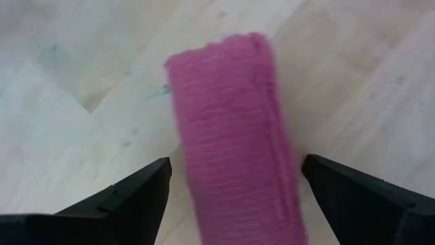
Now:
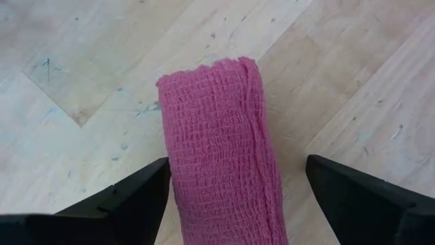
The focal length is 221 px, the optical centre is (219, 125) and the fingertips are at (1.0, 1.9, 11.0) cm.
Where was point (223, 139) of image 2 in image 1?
[234, 118]
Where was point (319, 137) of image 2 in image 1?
[336, 116]
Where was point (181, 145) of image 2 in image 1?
[191, 126]
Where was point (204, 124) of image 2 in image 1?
[215, 103]
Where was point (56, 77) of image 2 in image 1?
[63, 63]
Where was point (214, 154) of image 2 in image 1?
[226, 134]
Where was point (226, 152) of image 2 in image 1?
[238, 131]
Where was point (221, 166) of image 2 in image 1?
[233, 146]
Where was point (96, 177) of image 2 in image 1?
[108, 163]
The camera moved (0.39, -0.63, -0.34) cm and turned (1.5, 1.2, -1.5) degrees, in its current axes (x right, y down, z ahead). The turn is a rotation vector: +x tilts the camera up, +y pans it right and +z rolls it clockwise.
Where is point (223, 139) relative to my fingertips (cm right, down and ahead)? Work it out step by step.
In image 1: (234, 118)
Lens distortion: small
Without the rotation = (234, 118) rotated by (-1.5, -1.2, 1.5) degrees = (229, 124)
Parallax in y = 124 - 139 = -15 px
Pixels from centre = 124 - 125 = -1 px
Depth = (focal length · move down - pixels from centre · move ahead) / parallax = (221 · (-0.63) - (-1) · (-0.34)) / (-15) = (-139.23 - 0.34) / (-15) = -139.57 / (-15) = 9.3 cm
Right of the camera = (x - centre x) · depth / focal length = (223 - 219) · 9.3 / 221 = 0.2 cm
Down from the camera = (y - centre y) · depth / focal length = (139 - 125) · 9.3 / 221 = 0.6 cm
From the fingertips = (right, down, depth) - fingertips = (0.2, 0.6, 9.3) - (1.0, 1.9, 11.0) = (-0.8, -1.3, -1.7) cm
Would the fingertips close on that exact spot? maybe
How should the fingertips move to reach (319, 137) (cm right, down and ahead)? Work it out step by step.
In image 1: (336, 116)
Lens distortion: small
Without the rotation = (336, 116) rotated by (-1.5, -1.2, 1.5) degrees = (330, 125)
Parallax in y = 125 - 137 = -12 px
Pixels from centre = 125 - 125 = 0 px
Depth = (focal length · move down - pixels from centre · move ahead) / parallax = (221 · (-0.63) - 0 · (-0.34)) / (-12) = (-139.23 - 0) / (-12) = -139.23 / (-12) = 11.6 cm
Right of the camera = (x - centre x) · depth / focal length = (319 - 219) · 11.6 / 221 = 5.2 cm
Down from the camera = (y - centre y) · depth / focal length = (137 - 125) · 11.6 / 221 = 0.6 cm
From the fingertips = (right, down, depth) - fingertips = (5.2, 0.6, 11.6) - (1.0, 1.9, 11.0) = (4.2, -1.3, 0.6) cm
Would the fingertips close on that exact spot? maybe
